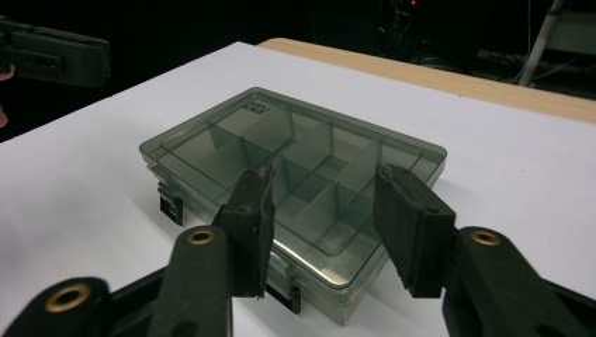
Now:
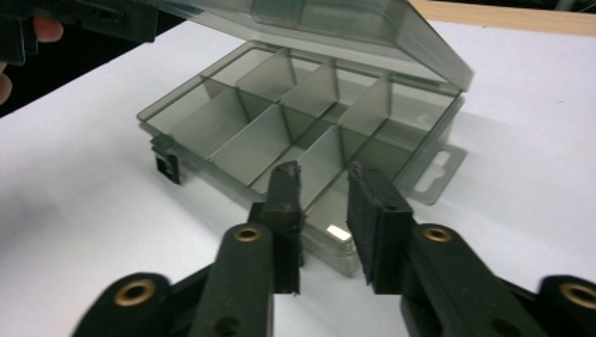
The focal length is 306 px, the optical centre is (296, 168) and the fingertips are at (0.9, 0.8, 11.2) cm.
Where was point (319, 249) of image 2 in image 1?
[315, 298]
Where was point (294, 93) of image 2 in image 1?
[295, 148]
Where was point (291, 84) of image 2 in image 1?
[291, 137]
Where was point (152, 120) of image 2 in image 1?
[157, 159]
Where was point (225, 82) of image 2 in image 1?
[231, 130]
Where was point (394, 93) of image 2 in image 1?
[383, 154]
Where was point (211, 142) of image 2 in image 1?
[215, 187]
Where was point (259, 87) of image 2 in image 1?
[261, 138]
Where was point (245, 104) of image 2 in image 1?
[248, 155]
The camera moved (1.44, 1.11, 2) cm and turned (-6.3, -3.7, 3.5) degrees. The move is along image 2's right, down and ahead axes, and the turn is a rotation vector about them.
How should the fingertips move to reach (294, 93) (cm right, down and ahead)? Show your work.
Match in image 1: (295, 148)
Lens distortion: small
Corrected for the turn = (295, 148) rotated by (6.3, 3.7, -3.5) degrees = (313, 113)
Shift in y = 113 - 93 = 20 px
Pixels from centre = 113 - 168 = -55 px
Depth = (focal length * move down - pixels from centre * move ahead) / shift = (306 * 1.11 - (-55) * 2) / 20 = (339.66 - (-110)) / 20 = 449.66 / 20 = 22.5 cm
Right of the camera = (x - centre x) * depth / focal length = (294 - 296) * 22.5 / 306 = -0.1 cm
Down from the camera = (y - centre y) * depth / focal length = (93 - 168) * 22.5 / 306 = -5.5 cm
From the fingertips = (right, down, depth) - fingertips = (-0.1, -5.5, 22.5) - (0.9, 0.8, 11.2) = (-1.0, -6.3, 11.3) cm
Between the fingers? no
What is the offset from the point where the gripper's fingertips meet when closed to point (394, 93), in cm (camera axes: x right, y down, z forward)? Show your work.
Match in image 1: (383, 154)
Lens distortion: small, but the point shifts too little to triangulate reliably
Depth by eye ~ 22.0 cm
Right of the camera = (x - centre x) * depth / focal length = (394 - 296) * 22.0 / 306 = 7.0 cm
Down from the camera = (y - centre y) * depth / focal length = (93 - 168) * 22.0 / 306 = -5.4 cm
From the fingertips = (right, down, depth) - fingertips = (7.0, -5.4, 22.0) - (0.9, 0.8, 11.2) = (6.1, -6.2, 10.8) cm
Between the fingers? no
